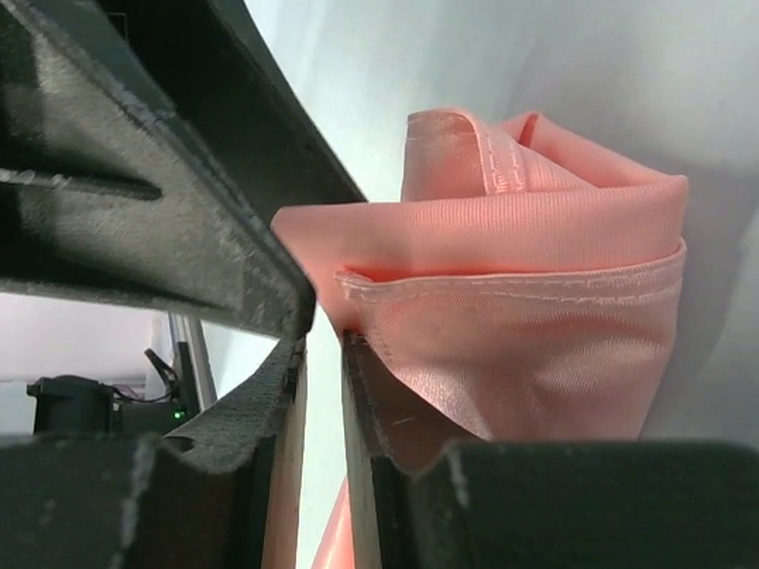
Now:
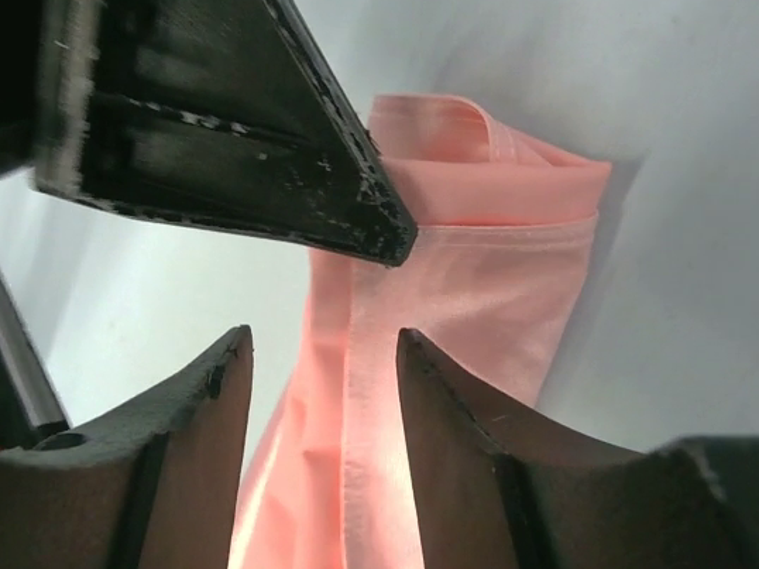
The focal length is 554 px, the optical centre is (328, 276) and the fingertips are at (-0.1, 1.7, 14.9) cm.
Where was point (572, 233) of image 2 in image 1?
[628, 283]
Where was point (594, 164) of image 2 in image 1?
[664, 179]
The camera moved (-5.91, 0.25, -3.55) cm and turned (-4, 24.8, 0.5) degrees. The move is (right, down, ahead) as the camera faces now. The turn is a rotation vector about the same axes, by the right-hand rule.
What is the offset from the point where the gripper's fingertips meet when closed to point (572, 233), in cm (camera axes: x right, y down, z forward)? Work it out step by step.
Same point in image 1: (628, 283)
Lens distortion: small
Without the rotation = (628, 283) rotated by (4, -24.8, -0.5) degrees = (363, 244)
Parallax in x = 363 - 572 = -209 px
Pixels from centre = 363 - 328 = 35 px
Depth = (focal length * move right - pixels from centre * move ahead) / parallax = (554 * (-5.91) - 35 * (-3.55)) / (-209) = (-3274.14 - (-124.25)) / (-209) = -3149.89 / (-209) = 15.1 cm
Right of the camera = (x - centre x) * depth / focal length = (572 - 328) * 15.1 / 554 = 6.7 cm
Down from the camera = (y - centre y) * depth / focal length = (233 - 276) * 15.1 / 554 = -1.2 cm
From the fingertips = (right, down, depth) - fingertips = (6.7, -1.2, 15.1) - (-0.1, 1.7, 14.9) = (6.8, -2.9, 0.2) cm
If I closed now, would that point be between the fingertips? no
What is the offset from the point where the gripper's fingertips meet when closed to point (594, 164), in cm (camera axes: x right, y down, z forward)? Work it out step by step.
Same point in image 1: (664, 179)
Lens distortion: small
Without the rotation = (664, 179) rotated by (4, -24.8, -0.5) degrees = (392, 153)
Parallax in x = 392 - 594 = -202 px
Pixels from centre = 392 - 328 = 64 px
Depth = (focal length * move right - pixels from centre * move ahead) / parallax = (554 * (-5.91) - 64 * (-3.55)) / (-202) = (-3274.14 - (-227.2)) / (-202) = -3046.94 / (-202) = 15.1 cm
Right of the camera = (x - centre x) * depth / focal length = (594 - 328) * 15.1 / 554 = 7.3 cm
Down from the camera = (y - centre y) * depth / focal length = (164 - 276) * 15.1 / 554 = -3.1 cm
From the fingertips = (right, down, depth) - fingertips = (7.3, -3.1, 15.1) - (-0.1, 1.7, 14.9) = (7.4, -4.8, 0.2) cm
If I closed now, would that point be between the fingertips? no
